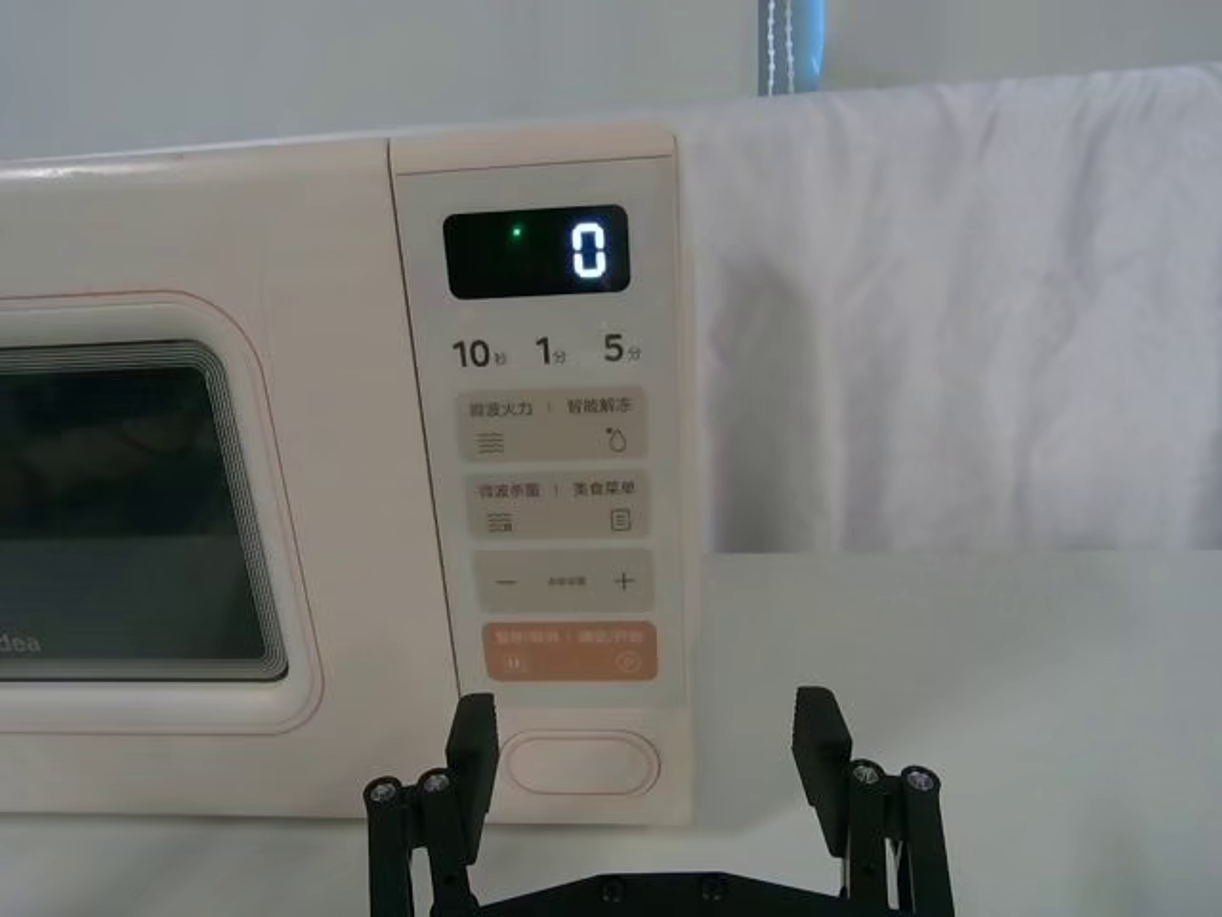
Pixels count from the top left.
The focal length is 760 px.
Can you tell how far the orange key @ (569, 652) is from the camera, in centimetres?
25 centimetres
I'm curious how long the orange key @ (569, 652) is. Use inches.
2 inches
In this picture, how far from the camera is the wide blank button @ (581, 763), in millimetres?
270 millimetres
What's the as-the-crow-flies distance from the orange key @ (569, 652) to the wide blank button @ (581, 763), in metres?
0.05 metres
